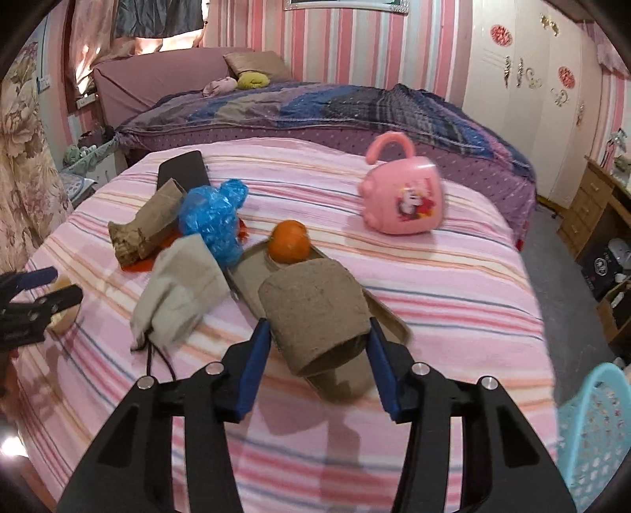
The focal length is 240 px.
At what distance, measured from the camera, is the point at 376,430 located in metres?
0.11

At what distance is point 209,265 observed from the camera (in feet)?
0.48

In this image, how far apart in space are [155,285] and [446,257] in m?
0.25

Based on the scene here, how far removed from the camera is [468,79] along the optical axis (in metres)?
1.25

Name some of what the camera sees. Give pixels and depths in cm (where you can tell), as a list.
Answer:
- light blue plastic basket [595, 430]
- beige drawstring pouch [182, 287]: 14.8 cm
- brown cardboard tube [315, 311]: 11.5 cm
- pink toy bucket [402, 197]: 19.9 cm
- orange [290, 240]: 19.1 cm
- blue plastic bag [213, 217]: 17.5 cm

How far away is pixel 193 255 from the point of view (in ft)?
0.50

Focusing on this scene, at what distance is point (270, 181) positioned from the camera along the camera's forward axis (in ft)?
0.99

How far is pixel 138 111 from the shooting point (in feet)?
3.53

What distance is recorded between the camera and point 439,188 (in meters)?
0.19

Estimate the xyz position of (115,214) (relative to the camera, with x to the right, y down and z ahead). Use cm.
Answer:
(-29.3, -6.4, 26.2)

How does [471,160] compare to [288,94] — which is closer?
[471,160]

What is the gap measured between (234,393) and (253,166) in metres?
0.32

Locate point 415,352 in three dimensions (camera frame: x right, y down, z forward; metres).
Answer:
(0.067, 0.063, 0.146)

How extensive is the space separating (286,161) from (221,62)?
2.37m

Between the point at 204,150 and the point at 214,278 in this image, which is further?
the point at 204,150

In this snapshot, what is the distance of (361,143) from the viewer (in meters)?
0.71

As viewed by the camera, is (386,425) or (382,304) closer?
(386,425)

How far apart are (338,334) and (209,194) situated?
153 mm
